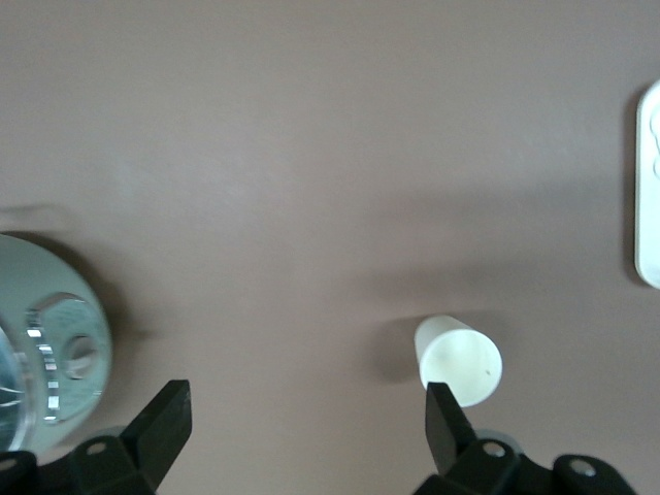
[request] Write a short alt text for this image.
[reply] Black gripper fingers above a plain surface with a few pale objects on it.
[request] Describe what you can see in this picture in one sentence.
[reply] A small white cup sits on a plain greyish-beige surface near two black gripper fingers, with part of a pale green rounded object at the left and part of a white rounded-edged object at the right.
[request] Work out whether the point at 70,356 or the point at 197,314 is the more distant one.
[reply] the point at 197,314
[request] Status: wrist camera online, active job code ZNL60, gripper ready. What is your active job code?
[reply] The active job code is ZNL60.
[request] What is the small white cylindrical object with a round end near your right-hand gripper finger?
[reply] It looks like a small white cup.
